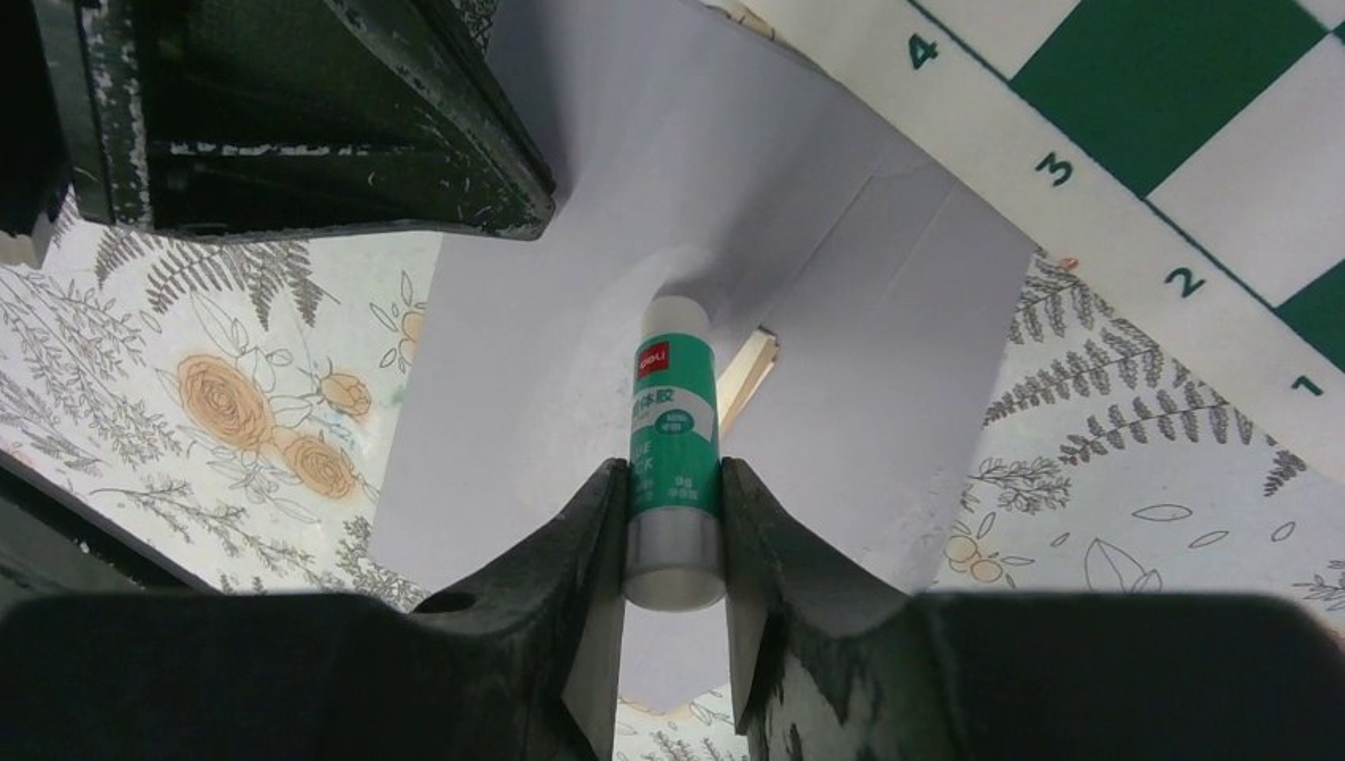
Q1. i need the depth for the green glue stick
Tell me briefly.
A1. That's 12.3 cm.

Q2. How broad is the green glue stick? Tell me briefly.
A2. Just about 1.8 cm.

